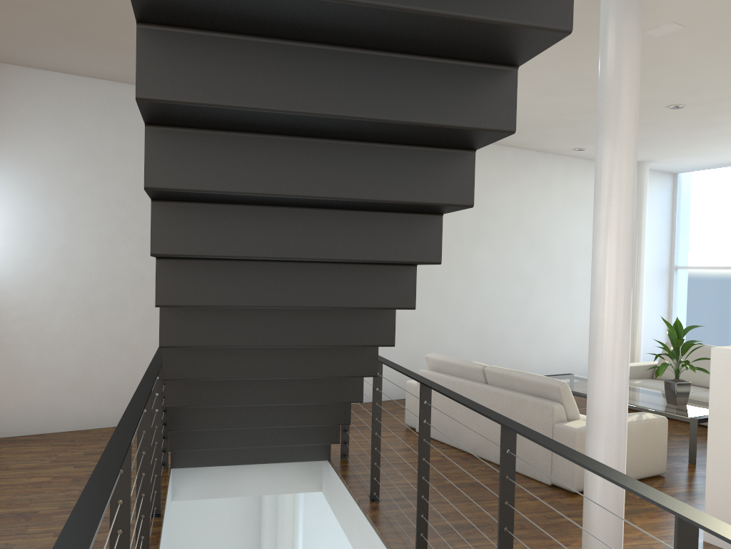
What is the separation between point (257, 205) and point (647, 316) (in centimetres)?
662

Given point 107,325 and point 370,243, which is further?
point 107,325

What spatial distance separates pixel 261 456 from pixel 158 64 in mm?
2725

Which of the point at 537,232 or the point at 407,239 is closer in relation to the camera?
the point at 407,239

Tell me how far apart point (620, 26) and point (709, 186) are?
5.82 meters

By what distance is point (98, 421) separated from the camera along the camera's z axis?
14.5 ft

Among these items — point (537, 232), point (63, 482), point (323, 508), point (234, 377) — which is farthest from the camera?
point (537, 232)

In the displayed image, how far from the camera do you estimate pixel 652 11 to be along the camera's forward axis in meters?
3.01

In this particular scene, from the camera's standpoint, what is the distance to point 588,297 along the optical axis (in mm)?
6915

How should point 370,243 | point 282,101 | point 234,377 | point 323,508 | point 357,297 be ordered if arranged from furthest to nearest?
point 323,508 > point 234,377 > point 357,297 > point 370,243 > point 282,101

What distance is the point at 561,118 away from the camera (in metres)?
5.08

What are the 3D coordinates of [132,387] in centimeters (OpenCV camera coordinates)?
(-166, 69, 451)

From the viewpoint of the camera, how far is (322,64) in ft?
4.88

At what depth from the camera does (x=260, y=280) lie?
2.20m

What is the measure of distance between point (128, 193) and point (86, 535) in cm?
383

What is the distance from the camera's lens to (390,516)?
2939 mm

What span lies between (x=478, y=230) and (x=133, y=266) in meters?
3.20

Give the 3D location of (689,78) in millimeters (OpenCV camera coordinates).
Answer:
(2058, -1344, 4014)

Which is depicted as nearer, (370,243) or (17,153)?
(370,243)

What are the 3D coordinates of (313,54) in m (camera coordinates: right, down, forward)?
(-0.12, -0.55, 1.48)

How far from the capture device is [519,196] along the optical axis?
6338 mm

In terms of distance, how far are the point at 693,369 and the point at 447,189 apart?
10.1 feet

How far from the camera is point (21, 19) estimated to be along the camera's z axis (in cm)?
331
